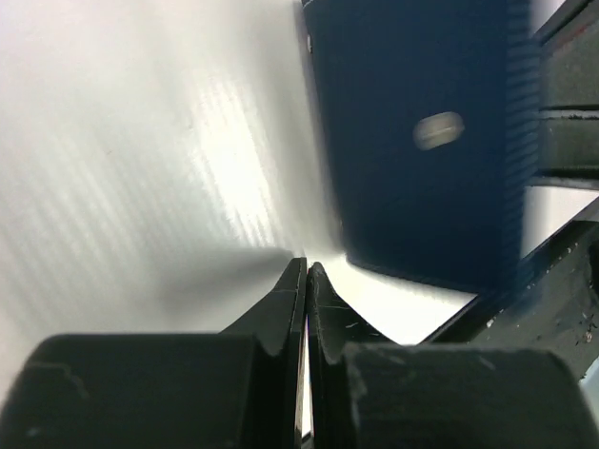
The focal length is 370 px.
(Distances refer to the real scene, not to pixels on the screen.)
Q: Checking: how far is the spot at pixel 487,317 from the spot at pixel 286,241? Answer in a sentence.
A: In the real scene, the spot at pixel 487,317 and the spot at pixel 286,241 are separated by 16 cm, point to point.
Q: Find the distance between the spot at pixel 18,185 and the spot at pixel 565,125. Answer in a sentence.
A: The Euclidean distance from the spot at pixel 18,185 to the spot at pixel 565,125 measures 17 cm.
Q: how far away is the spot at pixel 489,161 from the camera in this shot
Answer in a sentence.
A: Relative to the camera, the spot at pixel 489,161 sits at a depth of 10 cm.
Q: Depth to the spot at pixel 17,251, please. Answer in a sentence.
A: The spot at pixel 17,251 sits 11 cm from the camera.
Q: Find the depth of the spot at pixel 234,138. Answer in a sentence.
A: Measured from the camera, the spot at pixel 234,138 is 13 cm away.
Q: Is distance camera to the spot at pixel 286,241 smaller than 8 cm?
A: no
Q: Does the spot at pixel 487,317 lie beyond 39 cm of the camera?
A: no
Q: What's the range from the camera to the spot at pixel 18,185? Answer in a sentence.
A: The spot at pixel 18,185 lies at roughly 10 cm from the camera.
